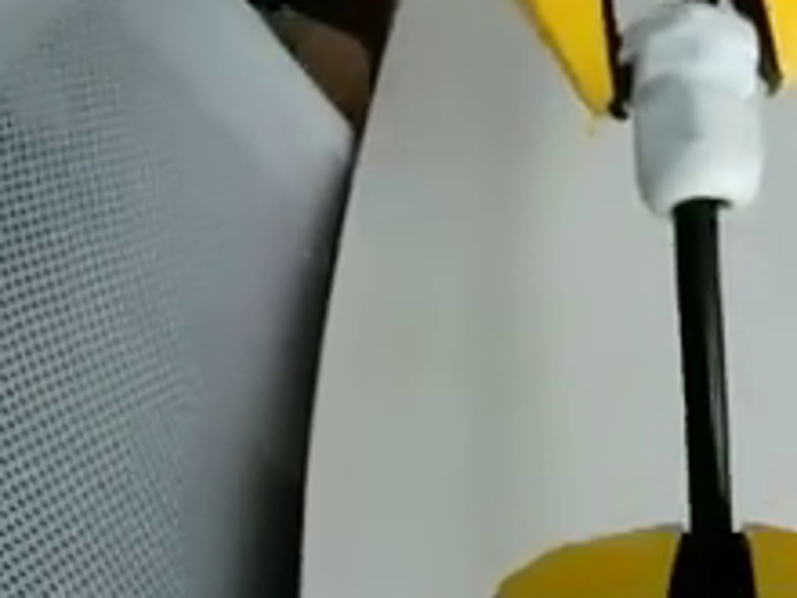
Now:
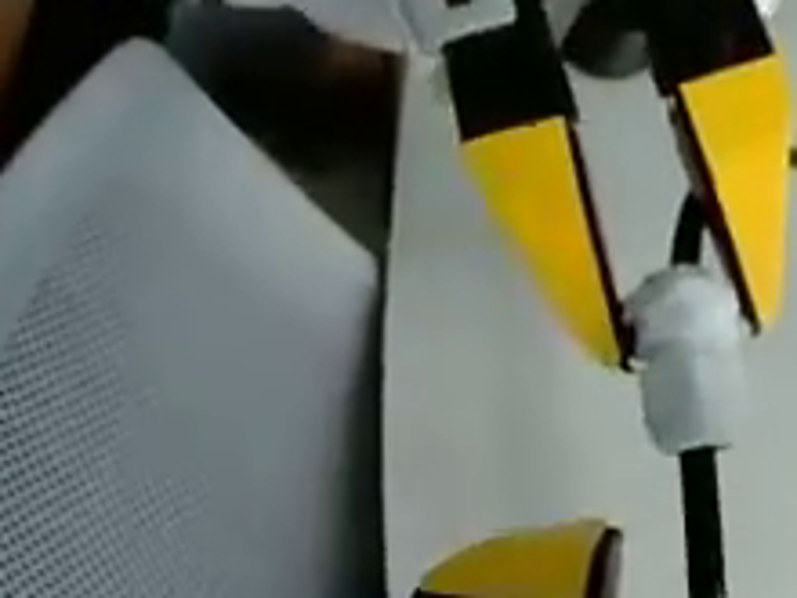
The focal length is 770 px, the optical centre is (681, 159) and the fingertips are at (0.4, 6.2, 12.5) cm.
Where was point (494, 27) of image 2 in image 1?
out of view
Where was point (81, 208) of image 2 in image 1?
[45, 22]
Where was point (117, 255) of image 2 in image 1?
[75, 76]
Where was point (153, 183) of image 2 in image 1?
[126, 7]
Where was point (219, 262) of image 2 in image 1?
[180, 100]
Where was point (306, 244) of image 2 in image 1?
[277, 97]
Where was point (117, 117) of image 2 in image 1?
out of view
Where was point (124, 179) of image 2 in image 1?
out of view
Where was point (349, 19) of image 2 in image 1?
out of view
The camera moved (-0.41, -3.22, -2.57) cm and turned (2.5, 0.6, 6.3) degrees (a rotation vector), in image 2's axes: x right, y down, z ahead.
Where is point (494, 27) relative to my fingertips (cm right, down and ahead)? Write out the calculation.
Match in image 1: out of view, so can't triangulate
Estimated depth ~ 14.9 cm
Right of the camera ~ -3.7 cm
Down from the camera ~ -2.7 cm
From the fingertips = (right, down, depth) - fingertips = (-3.7, -2.7, 14.9) - (0.4, 6.2, 12.5) = (-4.1, -8.9, 2.4) cm
Would the fingertips close on that exact spot? no
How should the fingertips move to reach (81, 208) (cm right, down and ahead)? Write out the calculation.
Match in image 1: (45, 22)
Lens distortion: too large to triangulate
Estimated depth ~ 21.3 cm
Right of the camera ~ -21.4 cm
Down from the camera ~ 1.7 cm
From the fingertips = (right, down, depth) - fingertips = (-21.4, 1.7, 21.3) - (0.4, 6.2, 12.5) = (-21.8, -4.5, 8.8) cm
Would the fingertips close on that exact spot? no
